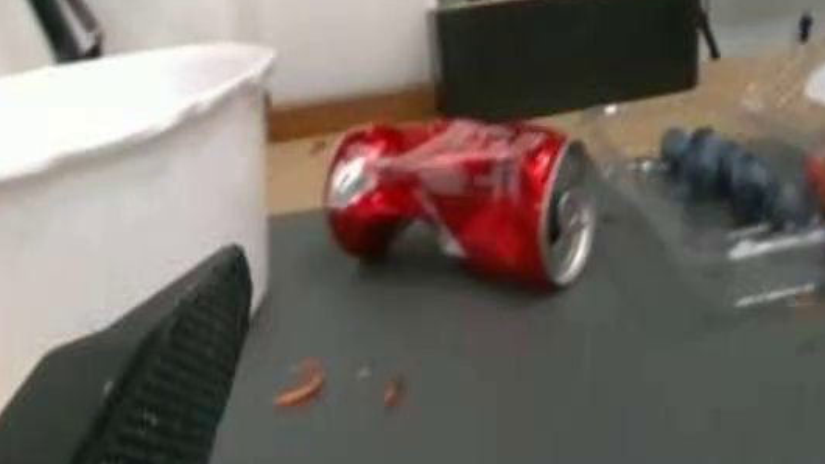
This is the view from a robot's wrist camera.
> how long is the red can
Answer in cm.
About 13.6 cm
